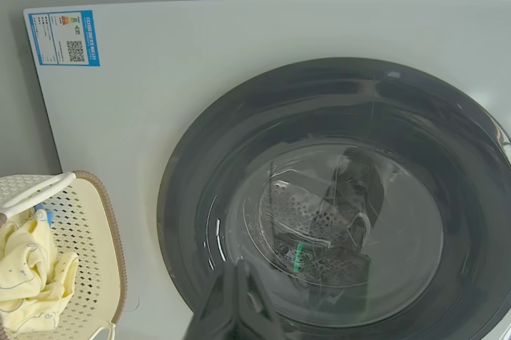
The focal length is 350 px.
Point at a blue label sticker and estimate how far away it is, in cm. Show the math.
Pixel: (63, 29)
Edge pixels: (62, 11), (65, 64)
Size in the image = sqrt((65 - 62)^2 + (64 - 11)^2) = 53 px
True size: about 6.1 cm
Distance from the camera = focal length * true size / size in the image = 350 * 6.1 / 53 = 40.3 cm
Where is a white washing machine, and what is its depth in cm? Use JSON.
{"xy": [419, 150], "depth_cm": 39.8}
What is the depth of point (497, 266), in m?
0.425
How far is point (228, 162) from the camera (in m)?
0.476
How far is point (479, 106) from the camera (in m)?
0.360
